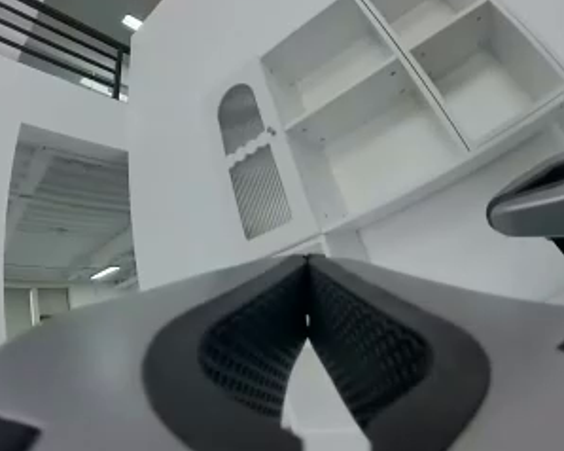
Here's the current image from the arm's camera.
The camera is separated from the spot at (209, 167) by 1.4 m.
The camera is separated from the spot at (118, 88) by 2.1 m.
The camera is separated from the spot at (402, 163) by 0.8 m.
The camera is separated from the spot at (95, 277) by 5.4 m.
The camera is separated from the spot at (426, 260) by 0.8 m.
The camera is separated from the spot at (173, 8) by 1.7 m.
